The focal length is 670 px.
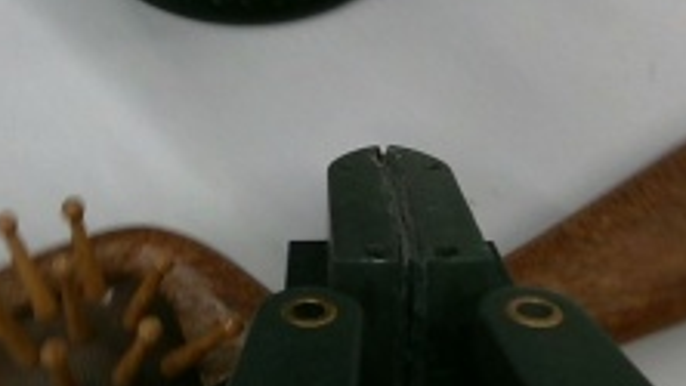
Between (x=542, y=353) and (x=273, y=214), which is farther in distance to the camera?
(x=273, y=214)

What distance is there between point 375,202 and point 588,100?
0.070 metres

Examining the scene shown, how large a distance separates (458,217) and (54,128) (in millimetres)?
84

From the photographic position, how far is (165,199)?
0.402 ft

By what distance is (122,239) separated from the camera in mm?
96

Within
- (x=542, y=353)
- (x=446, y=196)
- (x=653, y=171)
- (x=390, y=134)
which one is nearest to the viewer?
(x=542, y=353)

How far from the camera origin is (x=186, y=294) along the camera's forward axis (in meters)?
0.092

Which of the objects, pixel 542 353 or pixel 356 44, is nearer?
pixel 542 353

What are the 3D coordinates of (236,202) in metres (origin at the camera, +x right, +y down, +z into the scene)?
(-0.020, 0.002, 0.123)

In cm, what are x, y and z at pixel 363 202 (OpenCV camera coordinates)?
(0.3, 0.1, 8.6)

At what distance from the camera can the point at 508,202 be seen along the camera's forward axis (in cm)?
12.7

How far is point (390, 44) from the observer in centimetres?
13.8

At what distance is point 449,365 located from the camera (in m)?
0.075

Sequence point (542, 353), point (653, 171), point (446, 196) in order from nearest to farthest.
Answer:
point (542, 353), point (446, 196), point (653, 171)

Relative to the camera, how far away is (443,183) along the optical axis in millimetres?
90

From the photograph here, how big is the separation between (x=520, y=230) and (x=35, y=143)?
92mm

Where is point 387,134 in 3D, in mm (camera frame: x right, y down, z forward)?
(9, -11, 130)

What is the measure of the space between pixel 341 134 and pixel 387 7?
0.104 feet

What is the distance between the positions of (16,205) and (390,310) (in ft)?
0.262

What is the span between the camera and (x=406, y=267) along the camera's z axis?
7.3 centimetres

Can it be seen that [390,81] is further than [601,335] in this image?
Yes

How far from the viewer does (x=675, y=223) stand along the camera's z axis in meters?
0.101

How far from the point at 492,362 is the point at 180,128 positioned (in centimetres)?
8.3
